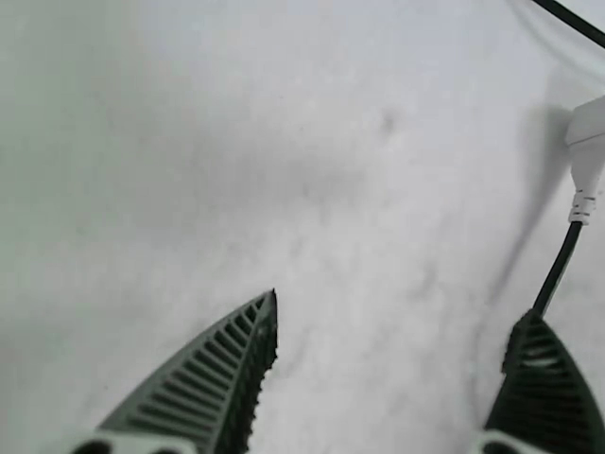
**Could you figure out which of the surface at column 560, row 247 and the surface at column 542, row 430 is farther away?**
the surface at column 560, row 247

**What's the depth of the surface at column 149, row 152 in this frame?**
6.7 in

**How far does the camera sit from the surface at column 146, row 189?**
6.7 in

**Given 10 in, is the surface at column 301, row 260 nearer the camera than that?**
yes

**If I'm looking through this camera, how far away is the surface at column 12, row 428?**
6.0 in

